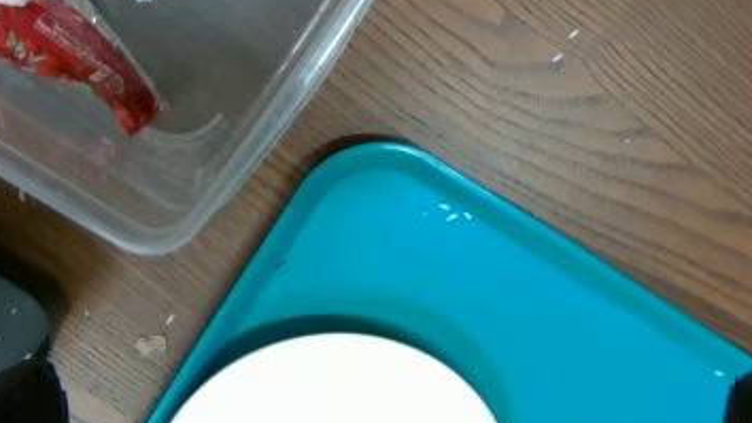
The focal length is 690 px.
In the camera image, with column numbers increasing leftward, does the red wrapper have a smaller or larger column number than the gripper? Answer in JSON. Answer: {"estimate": "larger"}
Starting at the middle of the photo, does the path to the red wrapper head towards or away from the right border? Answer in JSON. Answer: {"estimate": "away from"}
